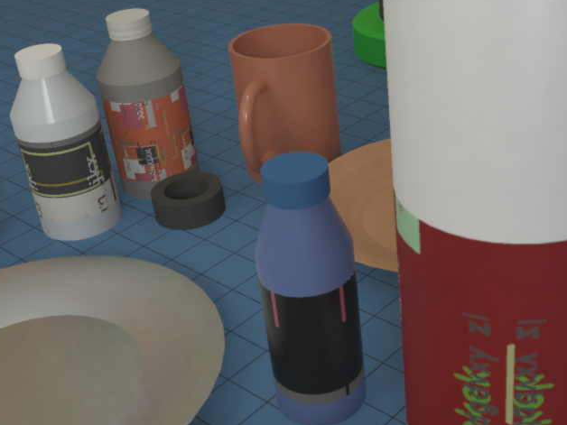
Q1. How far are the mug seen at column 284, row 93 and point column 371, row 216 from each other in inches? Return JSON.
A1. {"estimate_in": 4.1}

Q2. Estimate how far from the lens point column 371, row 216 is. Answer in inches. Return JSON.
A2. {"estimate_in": 23.4}

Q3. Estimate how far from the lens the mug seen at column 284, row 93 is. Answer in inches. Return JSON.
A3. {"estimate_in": 24.2}

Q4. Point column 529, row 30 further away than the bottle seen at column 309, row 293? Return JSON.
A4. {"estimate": false}

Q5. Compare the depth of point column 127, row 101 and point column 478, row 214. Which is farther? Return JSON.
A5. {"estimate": "point column 127, row 101"}

